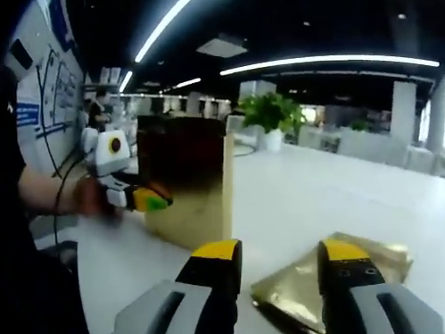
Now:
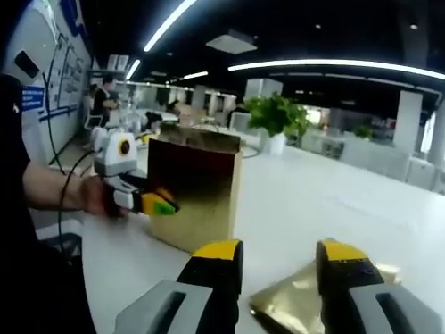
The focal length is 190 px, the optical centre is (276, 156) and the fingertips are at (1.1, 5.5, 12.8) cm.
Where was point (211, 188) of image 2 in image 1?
[204, 178]
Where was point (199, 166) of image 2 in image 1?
[189, 153]
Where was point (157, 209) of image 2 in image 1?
[150, 204]
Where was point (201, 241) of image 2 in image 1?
[198, 235]
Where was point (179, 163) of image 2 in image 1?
[168, 155]
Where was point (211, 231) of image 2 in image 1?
[206, 223]
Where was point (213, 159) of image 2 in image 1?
[201, 144]
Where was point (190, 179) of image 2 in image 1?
[181, 169]
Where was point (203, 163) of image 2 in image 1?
[192, 151]
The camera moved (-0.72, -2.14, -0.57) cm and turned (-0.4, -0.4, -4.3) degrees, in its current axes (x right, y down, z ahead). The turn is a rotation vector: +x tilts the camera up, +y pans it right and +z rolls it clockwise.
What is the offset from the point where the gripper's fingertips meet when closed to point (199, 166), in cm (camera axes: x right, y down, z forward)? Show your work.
Same point in image 1: (189, 153)
Lens distortion: small
Corrected for the turn = (189, 153) rotated by (0.4, 0.4, 4.3) degrees = (191, 145)
Shift in y = 145 − 166 = -21 px
Pixels from centre = 145 − 156 = -11 px
Depth = (focal length × move down − pixels from centre × move ahead) / shift = (190 × (-2.14) − (-11) × (-0.57)) / (-21) = (-406.6 − 6.27) / (-21) = -412.87 / (-21) = 19.7 cm
Right of the camera ≈ -8.5 cm
Down from the camera ≈ 1.1 cm
Offset = (right, down, depth) − fingertips = (-8.5, 1.1, 19.7) − (1.1, 5.5, 12.8) = (-9.6, -4.4, 6.9) cm
Would the fingertips close on that exact spot? no
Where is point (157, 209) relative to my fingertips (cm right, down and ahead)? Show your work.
Same point in image 1: (150, 204)
Lens distortion: too large to triangulate
Estimated depth ≈ 19.4 cm
Right of the camera ≈ -14.7 cm
Down from the camera ≈ 6.5 cm
Offset = (right, down, depth) − fingertips = (-14.7, 6.5, 19.4) − (1.1, 5.5, 12.8) = (-15.8, 1.0, 6.6) cm
Would the fingertips close on that exact spot? no
